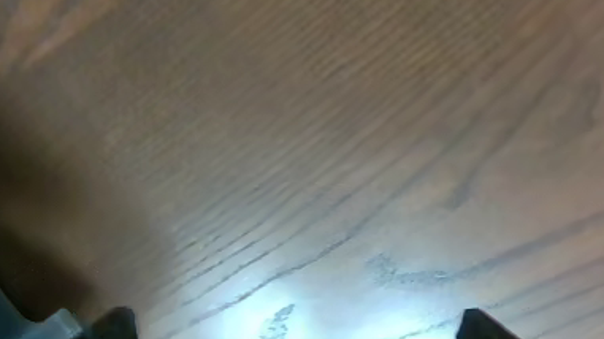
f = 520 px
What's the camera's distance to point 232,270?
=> approx. 27.9 centimetres
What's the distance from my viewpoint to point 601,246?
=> approx. 26.9 centimetres
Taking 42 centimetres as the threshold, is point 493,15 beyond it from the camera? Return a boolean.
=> false
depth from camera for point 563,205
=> approx. 26.6 centimetres
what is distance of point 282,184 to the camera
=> approx. 26.8 centimetres
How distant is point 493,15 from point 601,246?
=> approx. 13.3 centimetres
